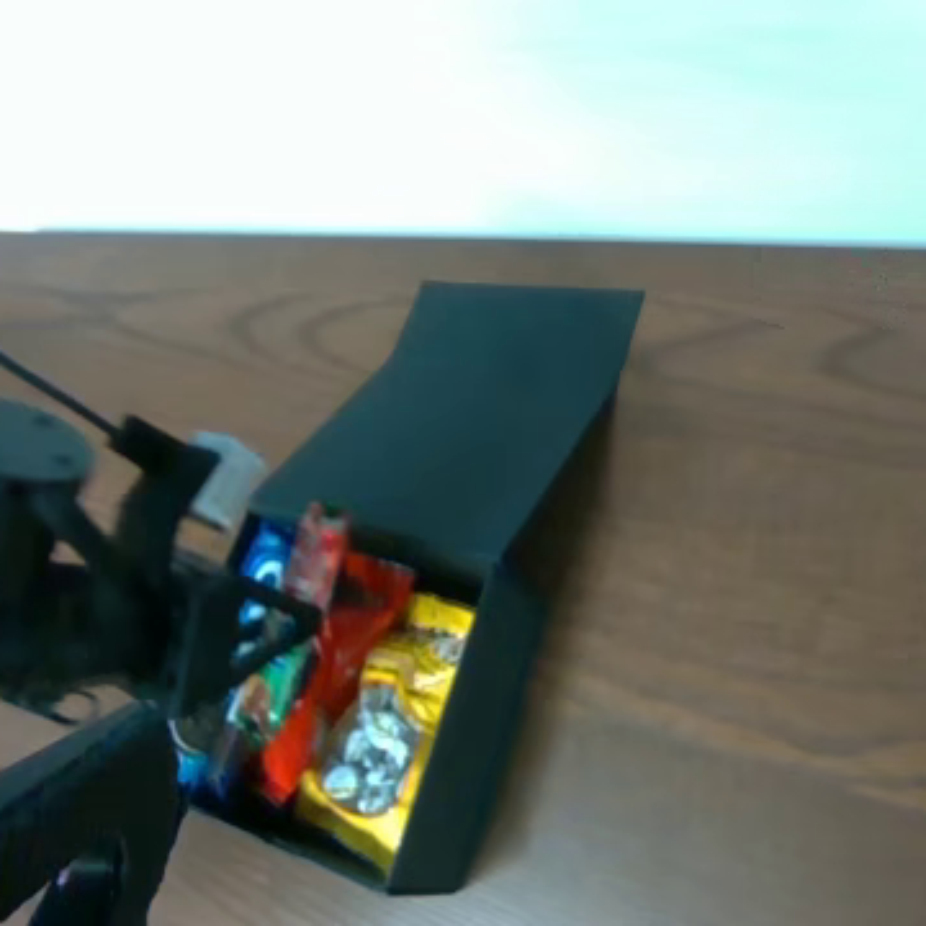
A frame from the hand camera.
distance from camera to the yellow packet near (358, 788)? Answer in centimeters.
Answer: Close to 47.9 cm.
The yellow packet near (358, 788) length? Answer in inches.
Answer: 5.9 in or so.
